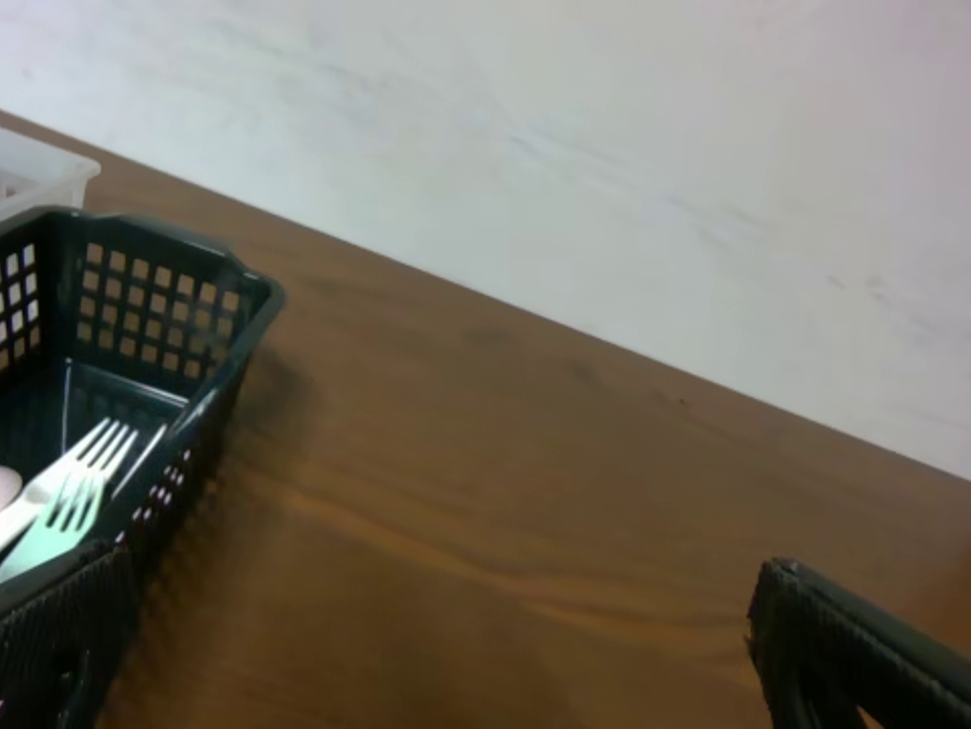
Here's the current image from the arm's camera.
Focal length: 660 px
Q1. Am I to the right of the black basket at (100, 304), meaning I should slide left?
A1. yes

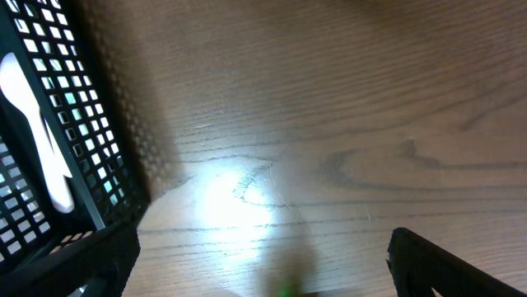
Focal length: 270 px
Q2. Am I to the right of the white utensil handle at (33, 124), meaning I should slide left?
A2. yes

